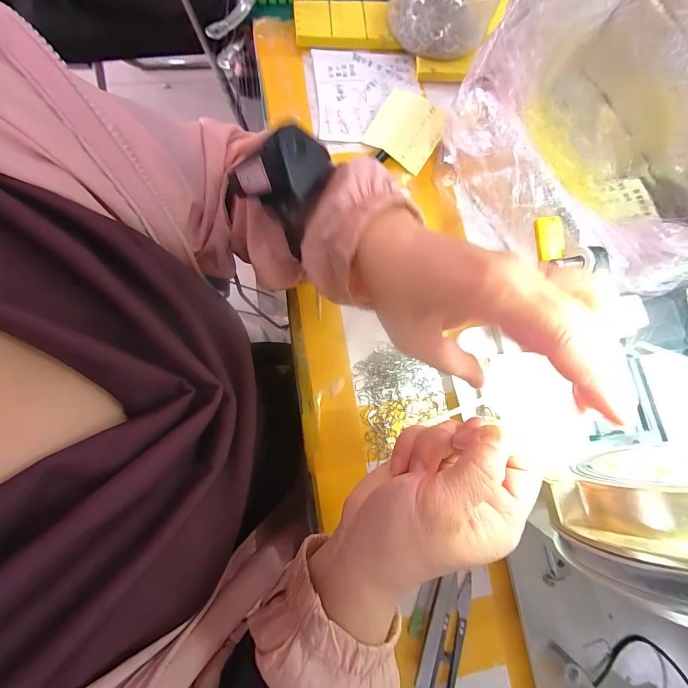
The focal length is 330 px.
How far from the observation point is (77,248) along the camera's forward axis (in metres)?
0.159

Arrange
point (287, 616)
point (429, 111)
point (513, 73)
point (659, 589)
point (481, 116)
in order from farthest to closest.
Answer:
point (429, 111)
point (481, 116)
point (513, 73)
point (287, 616)
point (659, 589)

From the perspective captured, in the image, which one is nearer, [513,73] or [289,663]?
[289,663]

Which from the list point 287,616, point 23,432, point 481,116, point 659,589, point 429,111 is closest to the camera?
point 659,589

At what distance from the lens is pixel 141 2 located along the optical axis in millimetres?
828

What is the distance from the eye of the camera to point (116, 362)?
0.176 m

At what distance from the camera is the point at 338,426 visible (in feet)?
0.957

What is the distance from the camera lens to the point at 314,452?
11.30 inches

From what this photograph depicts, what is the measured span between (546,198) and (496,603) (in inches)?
13.11

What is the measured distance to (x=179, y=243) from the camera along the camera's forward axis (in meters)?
0.237

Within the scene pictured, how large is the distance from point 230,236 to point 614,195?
1.252 feet

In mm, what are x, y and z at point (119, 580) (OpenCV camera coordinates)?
(-108, 113, 159)

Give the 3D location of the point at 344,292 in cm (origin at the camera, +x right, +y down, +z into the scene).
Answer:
(0.1, -3.2, 20.9)

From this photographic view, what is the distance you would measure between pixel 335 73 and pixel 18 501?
47.1 cm

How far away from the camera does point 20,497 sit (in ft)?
0.479

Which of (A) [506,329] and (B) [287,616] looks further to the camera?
(B) [287,616]

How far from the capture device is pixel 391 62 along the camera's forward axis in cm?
39.5

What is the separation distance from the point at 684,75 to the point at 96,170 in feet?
1.460

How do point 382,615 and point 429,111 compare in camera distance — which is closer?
point 382,615

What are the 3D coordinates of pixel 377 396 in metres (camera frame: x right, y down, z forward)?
(0.030, 0.048, 0.302)

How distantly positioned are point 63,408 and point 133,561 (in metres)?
0.086

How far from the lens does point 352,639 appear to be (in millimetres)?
160

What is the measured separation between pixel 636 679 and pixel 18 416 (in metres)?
0.452
